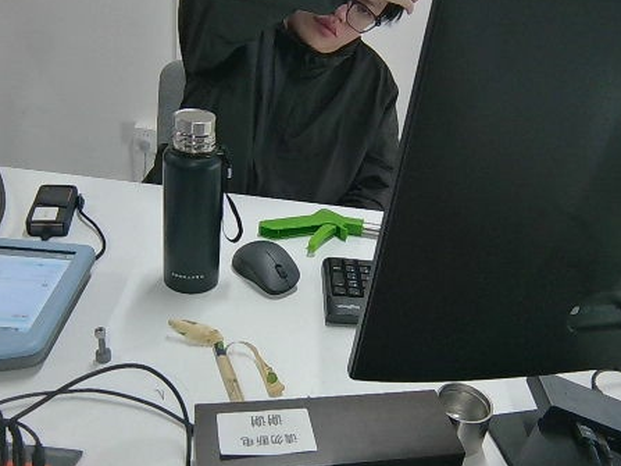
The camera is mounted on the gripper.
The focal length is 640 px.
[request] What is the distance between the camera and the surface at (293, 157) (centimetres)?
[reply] 119.6 cm
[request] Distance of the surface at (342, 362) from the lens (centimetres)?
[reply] 73.6 cm
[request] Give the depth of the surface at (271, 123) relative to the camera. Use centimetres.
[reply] 118.4 cm
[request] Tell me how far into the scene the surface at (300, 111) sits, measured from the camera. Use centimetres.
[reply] 119.4 cm
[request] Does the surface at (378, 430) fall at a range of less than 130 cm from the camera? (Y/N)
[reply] Y
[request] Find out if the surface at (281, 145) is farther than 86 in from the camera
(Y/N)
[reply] N
